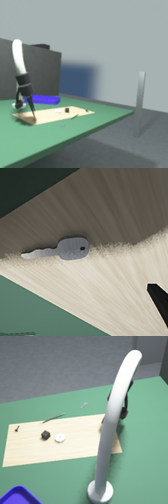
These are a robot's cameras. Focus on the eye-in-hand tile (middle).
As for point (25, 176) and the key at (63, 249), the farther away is the key at (63, 249).
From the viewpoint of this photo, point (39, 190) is 7.2 cm away.
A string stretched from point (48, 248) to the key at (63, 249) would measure 1.1 cm.
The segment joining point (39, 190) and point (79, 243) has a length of 4.4 cm.
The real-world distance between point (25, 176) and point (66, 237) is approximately 4.4 cm.
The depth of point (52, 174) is 6.6 cm.
